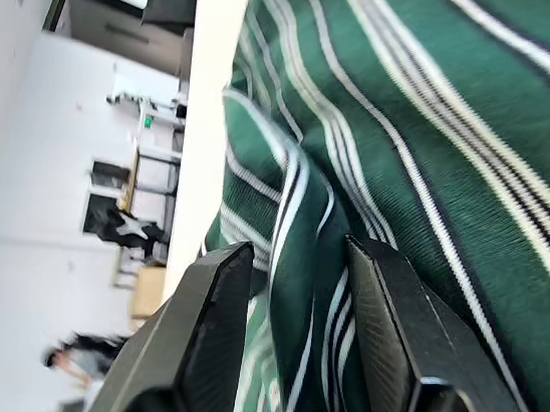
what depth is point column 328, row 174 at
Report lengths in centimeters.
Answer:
10cm.
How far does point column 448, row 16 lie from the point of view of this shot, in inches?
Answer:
3in.
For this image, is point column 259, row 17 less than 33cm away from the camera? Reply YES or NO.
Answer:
YES.
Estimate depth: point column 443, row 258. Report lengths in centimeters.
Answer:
8cm.
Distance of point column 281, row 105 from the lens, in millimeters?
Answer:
129mm.
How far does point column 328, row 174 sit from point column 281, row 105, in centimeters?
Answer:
4cm.
